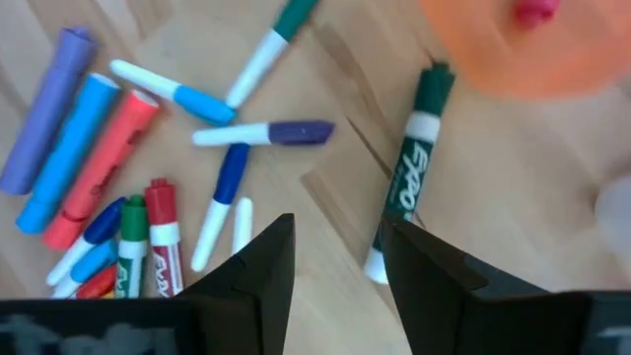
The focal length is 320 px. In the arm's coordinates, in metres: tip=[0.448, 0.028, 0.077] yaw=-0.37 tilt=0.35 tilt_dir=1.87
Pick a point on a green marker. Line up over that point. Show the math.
Green marker: at (408, 182)
Where the gripper would land: (362, 195)
Error right in the picture ≈ 0.026 m
Error up in the picture ≈ 0.009 m
Picture right, in the arm's axes = (cos(yaw), sin(yaw)) = (cos(-0.37), sin(-0.37)) = (0.932, -0.362)
Picture up, in the arm's axes = (-sin(yaw), cos(yaw)) = (0.362, 0.932)
Move = error right × picture right + error up × picture up = 0.026 × (0.932, -0.362) + 0.009 × (0.362, 0.932) = (0.027, -0.001) m
New position = tip + move = (0.448, 0.028) + (0.027, -0.001) = (0.475, 0.027) m
Length of the move = √(0.027² + (-0.001)²) = 0.027 m
Lined up to begin with (within 0.02 m)? 0.027 ≥ 0.02, so no
